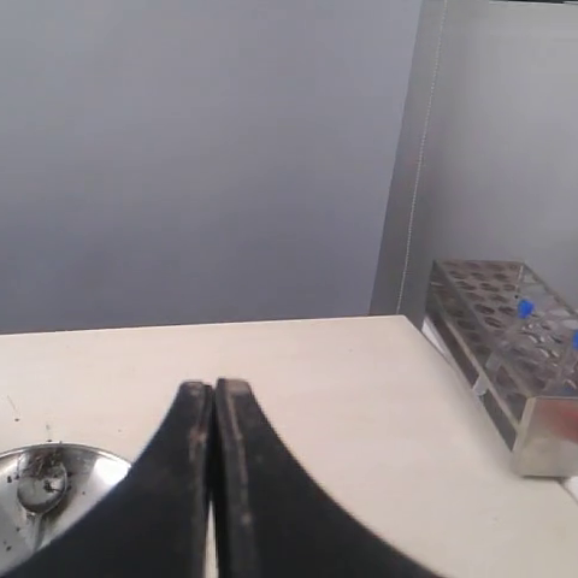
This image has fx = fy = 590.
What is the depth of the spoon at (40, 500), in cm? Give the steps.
Actual span: about 3.3 cm
Endpoints: (18, 500), (60, 500)
Span in the image = 60 - 18 = 42 px
Depth = focal length * actual span / span in the image = 590 * 3.3 / 42 = 46.4 cm
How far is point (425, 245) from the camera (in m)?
1.020
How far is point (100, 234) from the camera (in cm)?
101.0
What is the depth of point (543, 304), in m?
0.635
